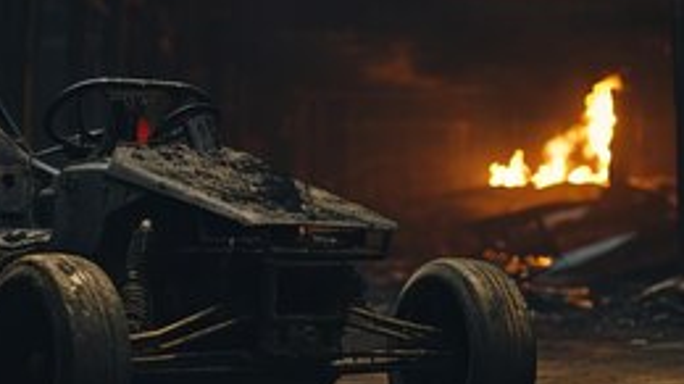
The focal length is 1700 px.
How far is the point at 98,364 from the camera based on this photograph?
18.2 feet

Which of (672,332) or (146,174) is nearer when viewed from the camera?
(146,174)

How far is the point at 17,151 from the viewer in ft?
25.3

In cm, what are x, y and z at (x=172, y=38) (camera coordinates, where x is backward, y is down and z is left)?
(-3008, -274, 301)

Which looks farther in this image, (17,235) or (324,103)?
(324,103)

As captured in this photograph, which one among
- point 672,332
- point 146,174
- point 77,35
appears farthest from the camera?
point 77,35

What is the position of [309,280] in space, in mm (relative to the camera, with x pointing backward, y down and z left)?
(-6353, 328, 123)

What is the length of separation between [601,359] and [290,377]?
5845 mm

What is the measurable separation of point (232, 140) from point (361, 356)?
94.7 feet

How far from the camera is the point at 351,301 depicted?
647cm

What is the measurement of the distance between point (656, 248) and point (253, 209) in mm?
16773

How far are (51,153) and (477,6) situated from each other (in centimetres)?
2580

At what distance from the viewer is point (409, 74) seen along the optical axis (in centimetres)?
3862

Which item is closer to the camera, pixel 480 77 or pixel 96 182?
pixel 96 182

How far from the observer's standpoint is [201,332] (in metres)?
6.06

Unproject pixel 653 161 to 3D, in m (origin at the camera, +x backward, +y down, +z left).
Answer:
(-36.97, -0.64, -6.59)

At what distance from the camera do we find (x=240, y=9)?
32.9m

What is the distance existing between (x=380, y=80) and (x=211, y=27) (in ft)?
22.2

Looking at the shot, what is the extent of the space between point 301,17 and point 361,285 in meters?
26.6

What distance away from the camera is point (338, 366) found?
248 inches

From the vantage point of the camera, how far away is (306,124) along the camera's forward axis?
42340mm

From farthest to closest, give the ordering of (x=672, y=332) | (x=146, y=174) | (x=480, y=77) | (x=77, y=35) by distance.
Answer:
(x=480, y=77) → (x=77, y=35) → (x=672, y=332) → (x=146, y=174)

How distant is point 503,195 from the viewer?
2984cm
